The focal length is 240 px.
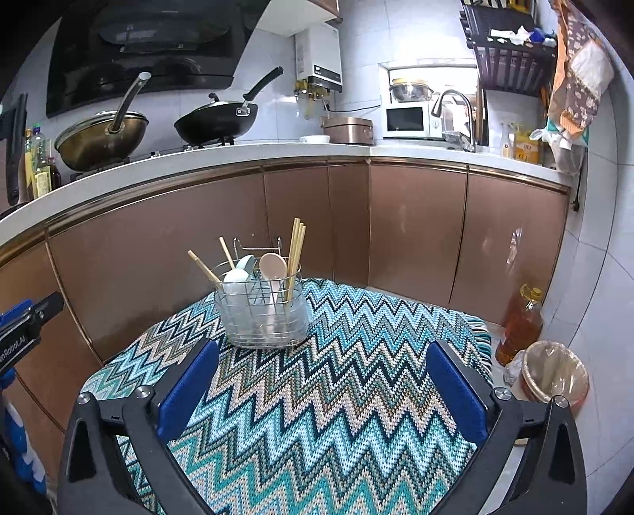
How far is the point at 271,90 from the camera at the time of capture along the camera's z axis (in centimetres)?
111.4

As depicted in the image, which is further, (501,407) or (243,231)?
(243,231)

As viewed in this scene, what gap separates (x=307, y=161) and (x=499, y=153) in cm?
115.5

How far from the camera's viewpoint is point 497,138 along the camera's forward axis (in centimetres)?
98.9

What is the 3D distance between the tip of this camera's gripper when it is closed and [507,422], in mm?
99

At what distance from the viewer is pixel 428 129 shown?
119.3 cm

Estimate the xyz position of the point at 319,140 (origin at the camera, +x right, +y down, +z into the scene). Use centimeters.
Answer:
(-1.8, -73.7, 125.0)

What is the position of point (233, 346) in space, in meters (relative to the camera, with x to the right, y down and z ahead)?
(-0.154, 0.133, 0.389)

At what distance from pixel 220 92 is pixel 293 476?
1389 mm

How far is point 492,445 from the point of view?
0.144 feet

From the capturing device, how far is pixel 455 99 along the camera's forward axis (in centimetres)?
101.1

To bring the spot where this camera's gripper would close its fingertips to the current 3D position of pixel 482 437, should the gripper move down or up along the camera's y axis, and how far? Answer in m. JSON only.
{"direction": "down", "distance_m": 0.020}

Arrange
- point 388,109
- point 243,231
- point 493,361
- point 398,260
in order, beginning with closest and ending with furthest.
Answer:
point 243,231 → point 493,361 → point 398,260 → point 388,109

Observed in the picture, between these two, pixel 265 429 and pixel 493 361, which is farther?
pixel 493 361

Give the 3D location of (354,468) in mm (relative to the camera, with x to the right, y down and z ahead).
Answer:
(35, 213, 197)

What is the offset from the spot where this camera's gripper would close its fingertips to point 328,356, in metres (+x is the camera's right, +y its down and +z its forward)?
(0.008, 0.099, 0.238)

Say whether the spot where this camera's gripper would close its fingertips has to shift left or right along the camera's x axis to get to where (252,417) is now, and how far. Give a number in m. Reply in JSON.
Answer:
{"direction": "left", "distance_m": 0.091}

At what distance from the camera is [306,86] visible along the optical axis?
3.954ft

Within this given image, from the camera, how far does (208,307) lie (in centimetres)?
49.4

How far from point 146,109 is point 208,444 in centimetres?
115.9

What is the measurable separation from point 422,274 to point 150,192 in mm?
1085

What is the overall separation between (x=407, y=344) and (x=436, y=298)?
80.7 centimetres

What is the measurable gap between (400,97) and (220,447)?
177.3 centimetres

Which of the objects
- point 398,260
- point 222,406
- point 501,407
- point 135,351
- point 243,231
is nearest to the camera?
point 501,407

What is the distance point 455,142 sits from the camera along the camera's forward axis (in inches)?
44.30

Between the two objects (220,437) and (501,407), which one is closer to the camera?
(501,407)

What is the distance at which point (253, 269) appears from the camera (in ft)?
1.185
